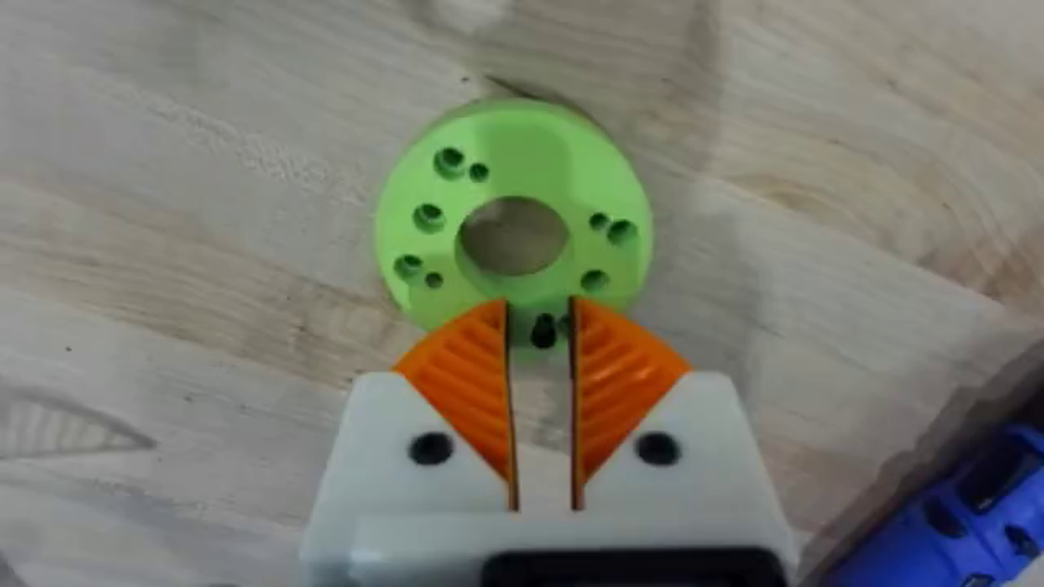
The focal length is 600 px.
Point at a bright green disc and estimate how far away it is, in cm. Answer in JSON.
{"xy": [509, 147], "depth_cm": 17.3}
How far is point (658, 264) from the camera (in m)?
0.22
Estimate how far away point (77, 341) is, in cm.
22.5
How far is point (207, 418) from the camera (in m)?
0.25
